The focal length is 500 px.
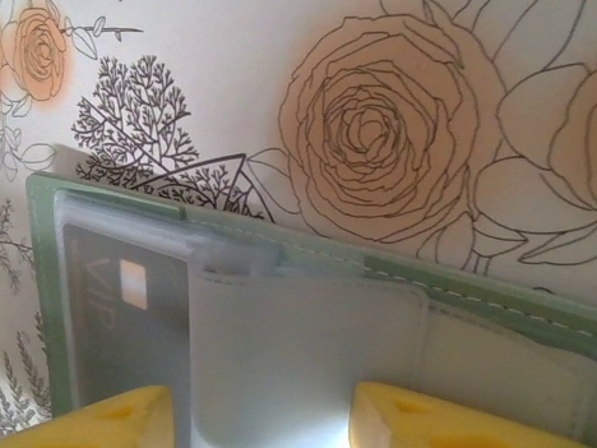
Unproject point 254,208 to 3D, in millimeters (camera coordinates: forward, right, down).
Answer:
(104, -9, -3)

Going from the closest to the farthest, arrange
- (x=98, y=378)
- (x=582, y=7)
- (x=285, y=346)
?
(x=582, y=7) < (x=285, y=346) < (x=98, y=378)

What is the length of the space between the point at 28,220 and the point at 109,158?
5.1 centimetres

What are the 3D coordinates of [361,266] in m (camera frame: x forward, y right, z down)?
(0.089, 0.011, 0.007)

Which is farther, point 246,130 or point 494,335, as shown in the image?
point 246,130

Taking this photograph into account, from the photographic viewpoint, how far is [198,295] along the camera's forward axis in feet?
0.317

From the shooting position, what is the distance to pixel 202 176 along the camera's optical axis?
111 millimetres

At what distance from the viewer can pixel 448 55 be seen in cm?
7.8

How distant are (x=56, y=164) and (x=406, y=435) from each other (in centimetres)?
12.2

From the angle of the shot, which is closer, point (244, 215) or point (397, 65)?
point (397, 65)

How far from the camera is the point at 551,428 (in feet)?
0.259

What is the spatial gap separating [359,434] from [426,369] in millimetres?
18

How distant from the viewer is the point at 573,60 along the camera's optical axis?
69 mm

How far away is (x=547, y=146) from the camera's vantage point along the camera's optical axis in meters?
0.073

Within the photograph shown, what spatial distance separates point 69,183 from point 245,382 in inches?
3.03

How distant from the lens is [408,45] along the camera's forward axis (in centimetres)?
8.1

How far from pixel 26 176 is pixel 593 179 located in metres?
0.152

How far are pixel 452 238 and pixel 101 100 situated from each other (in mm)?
93

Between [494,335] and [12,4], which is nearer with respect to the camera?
[494,335]

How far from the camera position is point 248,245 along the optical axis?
9.7cm

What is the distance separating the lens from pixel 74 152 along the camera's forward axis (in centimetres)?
13.6

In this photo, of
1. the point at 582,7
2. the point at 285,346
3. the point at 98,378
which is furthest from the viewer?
the point at 98,378

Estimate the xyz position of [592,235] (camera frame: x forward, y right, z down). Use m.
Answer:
(0.072, 0.041, 0.002)
